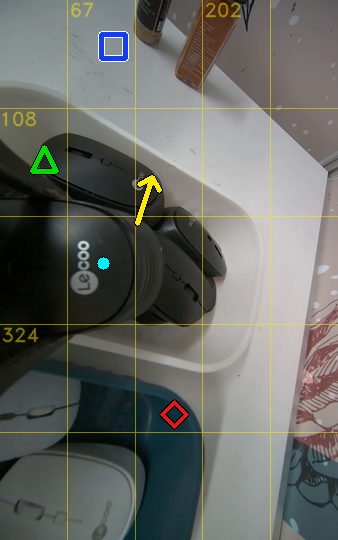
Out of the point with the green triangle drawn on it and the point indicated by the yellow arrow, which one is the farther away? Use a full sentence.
The more distant is the point indicated by the yellow arrow.
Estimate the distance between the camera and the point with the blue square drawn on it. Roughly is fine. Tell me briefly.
Close to 25 centimeters.
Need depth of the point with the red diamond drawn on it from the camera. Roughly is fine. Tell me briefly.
Maybe 14 centimeters.
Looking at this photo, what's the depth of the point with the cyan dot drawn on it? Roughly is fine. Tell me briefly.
It's roughly 8 centimeters from the lens.
